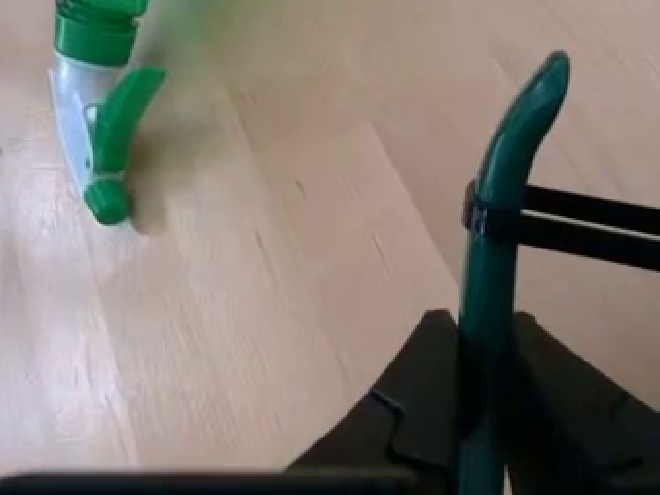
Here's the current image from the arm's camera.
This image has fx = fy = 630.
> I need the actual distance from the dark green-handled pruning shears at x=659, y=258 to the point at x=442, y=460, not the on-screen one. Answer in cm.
Roughly 4.9 centimetres.
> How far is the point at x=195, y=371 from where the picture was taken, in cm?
Its depth is about 24.2 centimetres.
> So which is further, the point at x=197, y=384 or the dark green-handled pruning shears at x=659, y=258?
It would be the point at x=197, y=384.
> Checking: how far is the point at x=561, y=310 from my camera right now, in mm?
The camera is 166 millimetres from the point at x=561, y=310.
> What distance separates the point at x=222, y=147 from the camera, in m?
It's roughly 0.258 metres from the lens.
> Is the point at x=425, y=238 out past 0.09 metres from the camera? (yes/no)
yes
